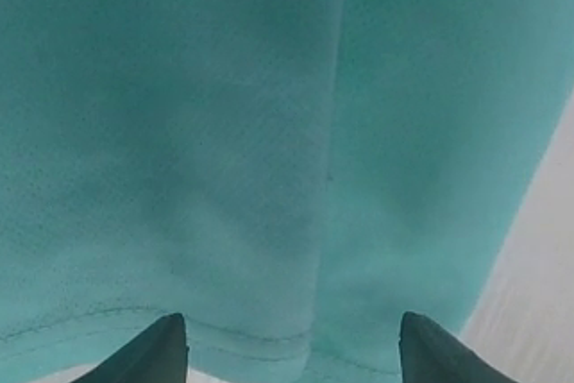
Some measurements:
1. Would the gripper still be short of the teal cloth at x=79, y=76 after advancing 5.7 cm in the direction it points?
no
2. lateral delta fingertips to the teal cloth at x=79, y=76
left: 4.0 cm
